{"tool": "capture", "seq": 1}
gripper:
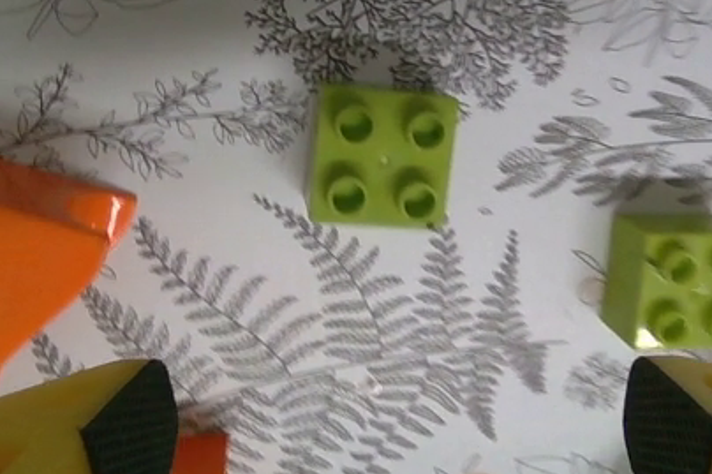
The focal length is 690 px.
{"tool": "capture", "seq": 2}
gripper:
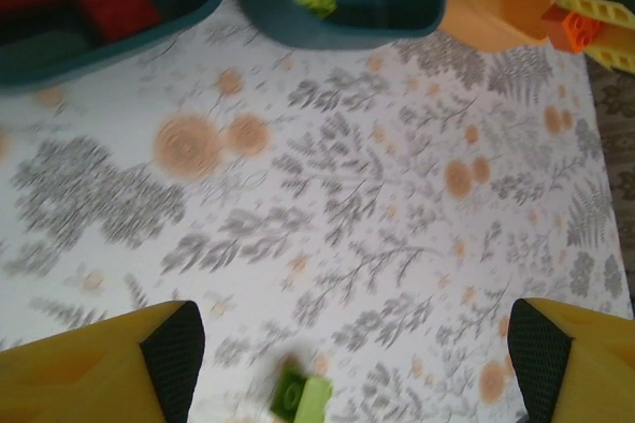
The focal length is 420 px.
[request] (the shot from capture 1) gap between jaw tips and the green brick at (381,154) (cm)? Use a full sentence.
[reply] Measured at the fingertips, my distance to the green brick at (381,154) is 6.8cm.
